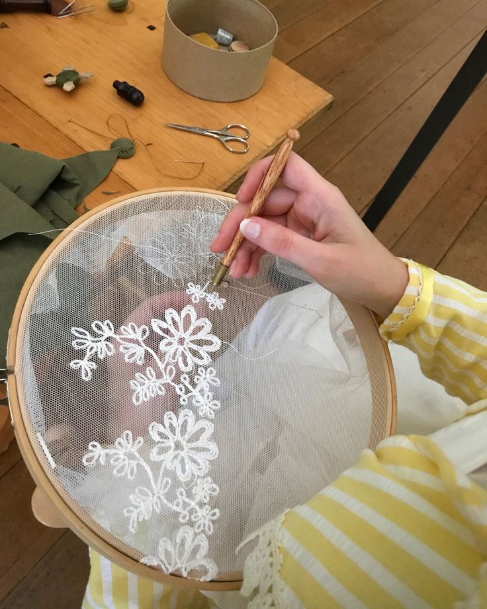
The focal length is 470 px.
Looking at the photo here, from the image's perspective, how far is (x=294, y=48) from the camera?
173 centimetres

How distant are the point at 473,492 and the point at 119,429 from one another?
0.97ft

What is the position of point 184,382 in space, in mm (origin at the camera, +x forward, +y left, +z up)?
(464, 58, -77)

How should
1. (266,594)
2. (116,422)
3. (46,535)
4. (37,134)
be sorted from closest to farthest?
(266,594)
(116,422)
(37,134)
(46,535)

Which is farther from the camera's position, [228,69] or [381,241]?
[381,241]

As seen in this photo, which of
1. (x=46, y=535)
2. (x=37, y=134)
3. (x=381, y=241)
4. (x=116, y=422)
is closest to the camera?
(x=116, y=422)

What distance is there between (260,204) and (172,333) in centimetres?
16

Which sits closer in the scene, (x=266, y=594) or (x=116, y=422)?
(x=266, y=594)

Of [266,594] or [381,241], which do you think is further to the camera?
[381,241]

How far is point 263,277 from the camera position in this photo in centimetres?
55

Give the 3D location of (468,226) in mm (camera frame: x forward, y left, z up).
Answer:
(1544, -742, 259)

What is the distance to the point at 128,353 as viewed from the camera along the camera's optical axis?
45 centimetres

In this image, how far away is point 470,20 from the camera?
2.12 meters

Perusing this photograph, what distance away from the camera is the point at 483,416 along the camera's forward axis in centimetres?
40

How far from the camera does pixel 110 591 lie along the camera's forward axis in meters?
0.50

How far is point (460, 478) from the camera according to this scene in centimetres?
34

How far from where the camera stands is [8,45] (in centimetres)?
73

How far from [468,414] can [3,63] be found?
2.58 feet

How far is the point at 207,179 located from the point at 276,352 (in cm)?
30

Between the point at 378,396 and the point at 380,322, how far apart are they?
8cm

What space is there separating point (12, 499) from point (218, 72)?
33.0 inches

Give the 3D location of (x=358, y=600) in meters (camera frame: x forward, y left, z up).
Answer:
(0.34, -0.08, -0.21)

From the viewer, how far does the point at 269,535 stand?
366 mm
